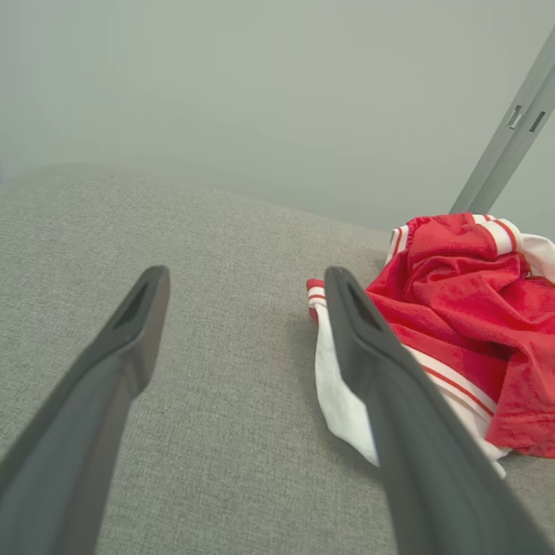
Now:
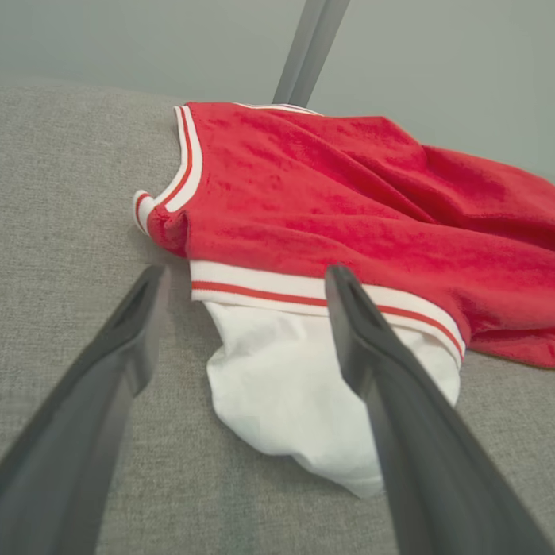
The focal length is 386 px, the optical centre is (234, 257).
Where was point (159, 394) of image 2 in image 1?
hidden
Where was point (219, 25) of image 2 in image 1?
[403, 165]
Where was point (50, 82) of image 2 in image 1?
[293, 216]
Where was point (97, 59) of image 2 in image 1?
[296, 184]
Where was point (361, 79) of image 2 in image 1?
[537, 219]
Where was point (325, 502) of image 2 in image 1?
out of view
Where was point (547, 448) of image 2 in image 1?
out of view
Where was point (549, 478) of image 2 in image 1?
out of view
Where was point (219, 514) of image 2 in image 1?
out of view
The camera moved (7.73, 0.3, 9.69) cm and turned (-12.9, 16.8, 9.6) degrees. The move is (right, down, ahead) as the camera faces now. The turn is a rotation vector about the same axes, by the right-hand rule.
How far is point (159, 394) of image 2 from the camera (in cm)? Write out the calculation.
Same point in image 1: hidden, so can't triangulate
Depth by eye: about 15.9 cm
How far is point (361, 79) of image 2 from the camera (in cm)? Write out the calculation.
Same point in image 1: (537, 219)
Lens distortion: too large to triangulate
Depth by eye: about 64.5 cm
